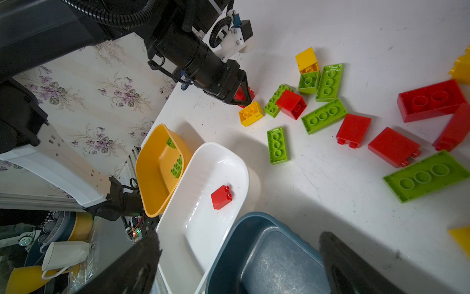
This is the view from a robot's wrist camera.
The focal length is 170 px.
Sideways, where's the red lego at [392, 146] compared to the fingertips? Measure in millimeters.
right 196

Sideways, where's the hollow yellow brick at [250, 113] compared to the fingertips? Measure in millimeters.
right 33

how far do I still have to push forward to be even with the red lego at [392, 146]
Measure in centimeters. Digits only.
12

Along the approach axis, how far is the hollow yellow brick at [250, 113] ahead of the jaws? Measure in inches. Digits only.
11

